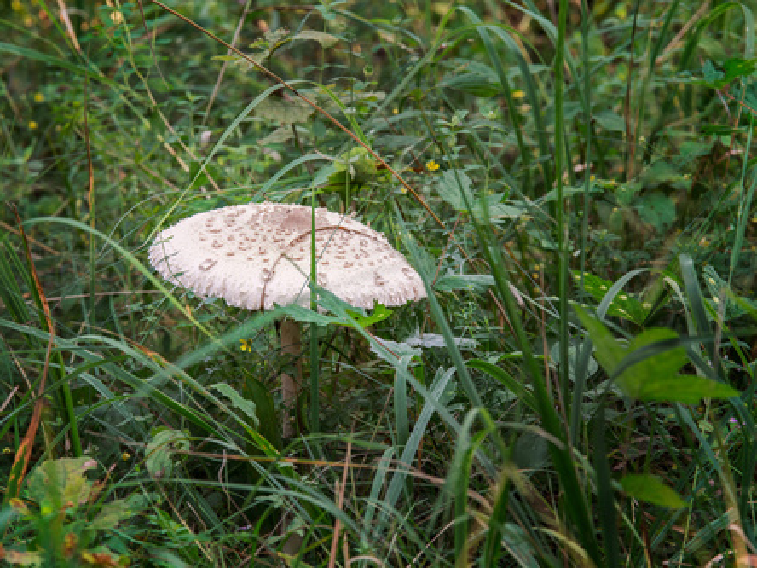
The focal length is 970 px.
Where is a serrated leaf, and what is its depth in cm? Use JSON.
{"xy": [652, 490], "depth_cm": 57.4}
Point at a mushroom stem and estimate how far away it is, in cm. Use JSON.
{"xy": [287, 377], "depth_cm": 84.5}
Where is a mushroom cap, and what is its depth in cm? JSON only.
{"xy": [282, 258], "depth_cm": 74.6}
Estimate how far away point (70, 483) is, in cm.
62.7
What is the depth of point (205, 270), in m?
0.735
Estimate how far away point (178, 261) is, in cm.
74.9
